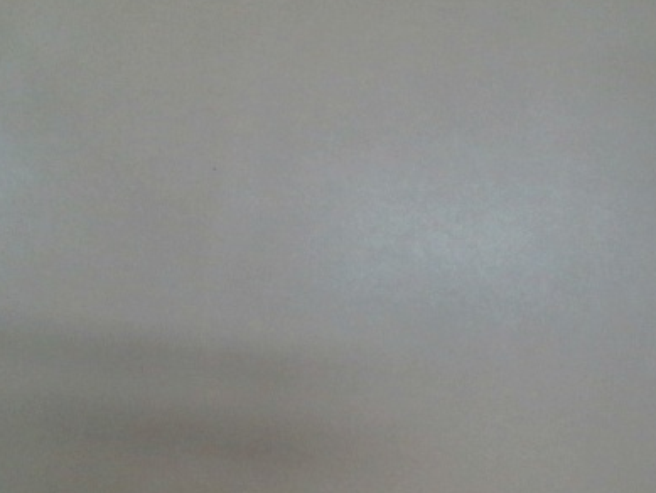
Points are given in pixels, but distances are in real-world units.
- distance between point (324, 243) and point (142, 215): 0.177 m
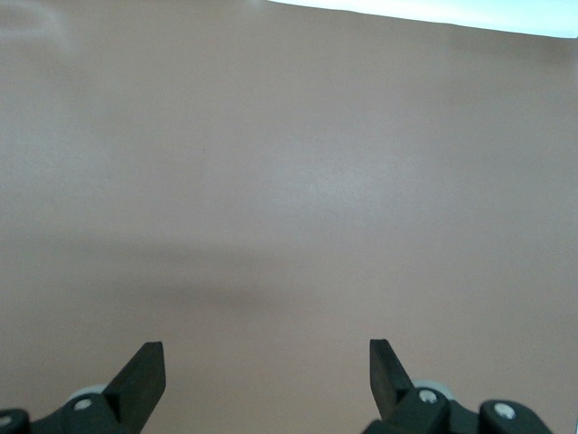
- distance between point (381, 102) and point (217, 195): 0.349 m
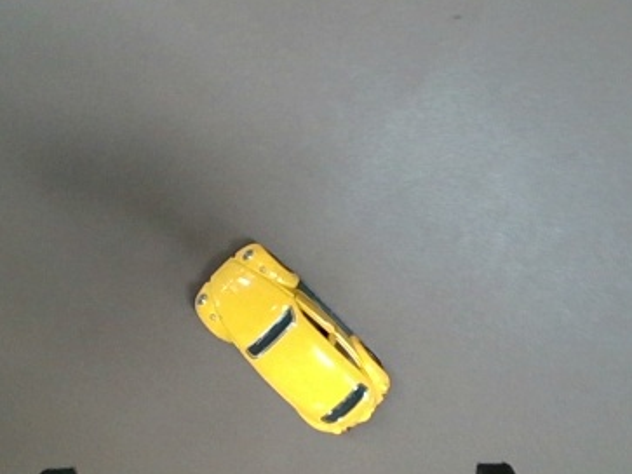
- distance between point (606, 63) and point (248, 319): 0.209 m
